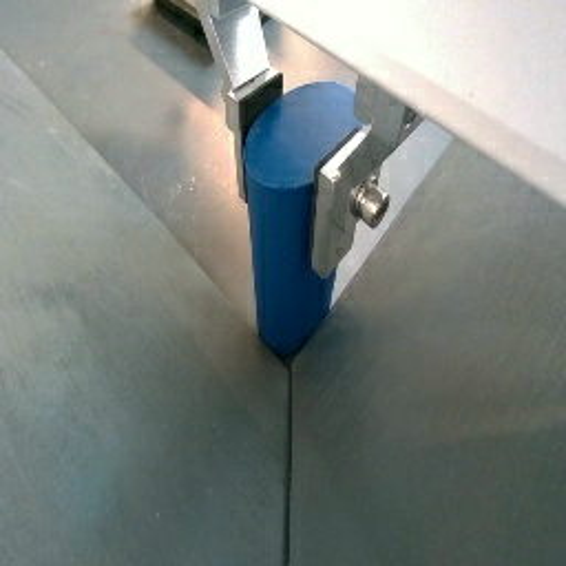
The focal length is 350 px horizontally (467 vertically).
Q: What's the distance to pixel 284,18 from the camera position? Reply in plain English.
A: It's 9cm away.
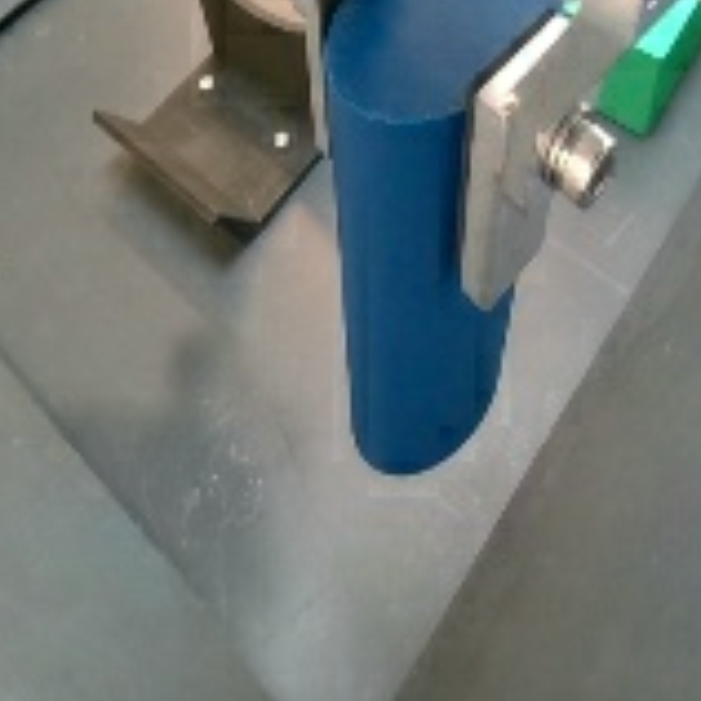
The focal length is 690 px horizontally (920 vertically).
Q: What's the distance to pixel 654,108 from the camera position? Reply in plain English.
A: It's 43cm away.
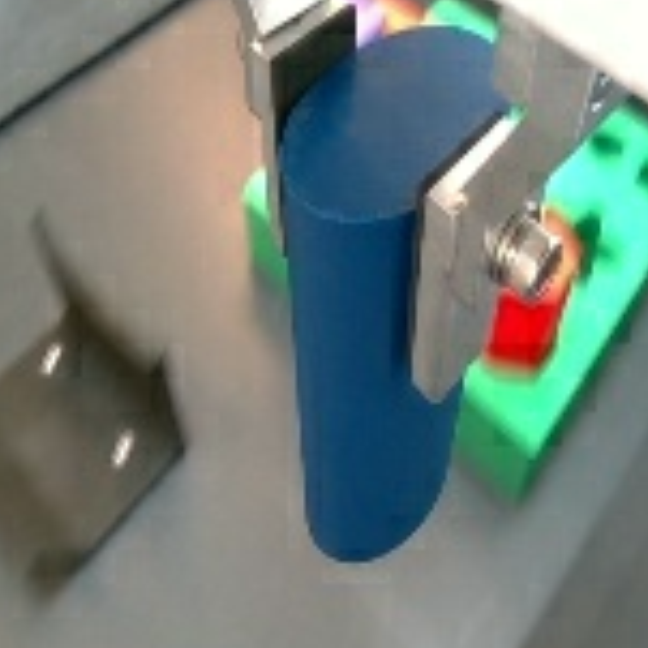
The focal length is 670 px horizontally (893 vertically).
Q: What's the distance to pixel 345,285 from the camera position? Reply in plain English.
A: It's 13cm away.
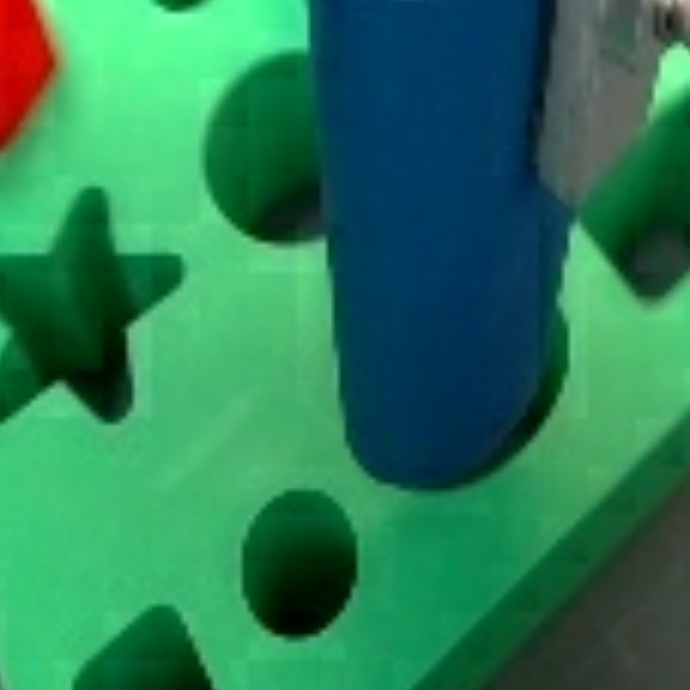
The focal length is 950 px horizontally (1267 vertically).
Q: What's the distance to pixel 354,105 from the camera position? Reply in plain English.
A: It's 13cm away.
